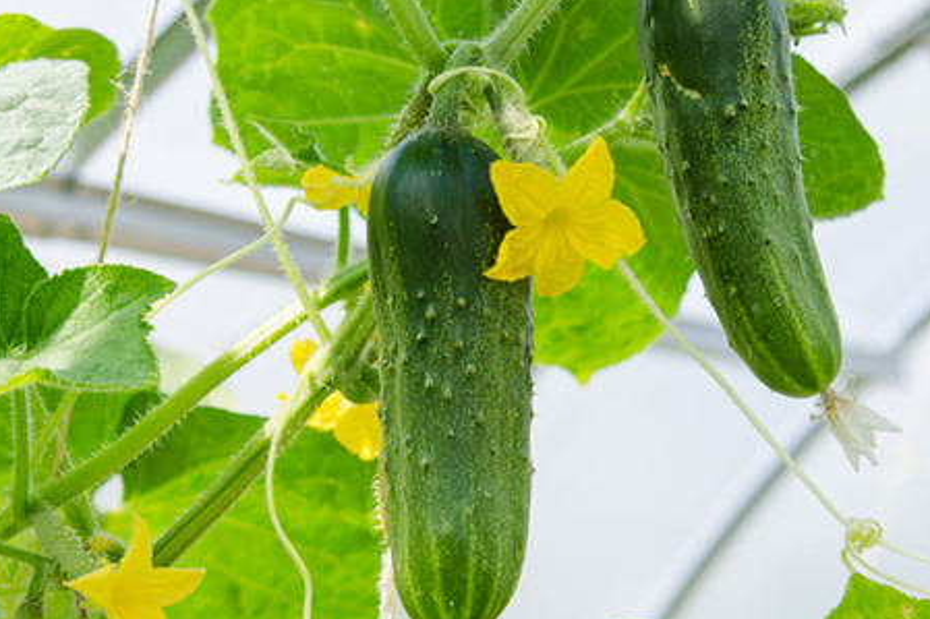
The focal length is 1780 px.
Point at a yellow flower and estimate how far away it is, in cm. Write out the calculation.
Pixel: (562, 222)
Edge pixels: (487, 270), (616, 181)
Apparent size = sqrt((616 - 487)^2 + (270 - 181)^2) = 157 px
Actual size ≈ 3.3 cm
Depth = focal length * actual size / apparent size = 1780 * 3.3 / 157 = 37.4 cm
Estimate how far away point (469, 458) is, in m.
0.377
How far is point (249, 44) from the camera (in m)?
0.591
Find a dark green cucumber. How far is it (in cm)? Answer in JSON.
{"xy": [450, 386], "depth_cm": 38.0}
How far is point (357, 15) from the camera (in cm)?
58.5
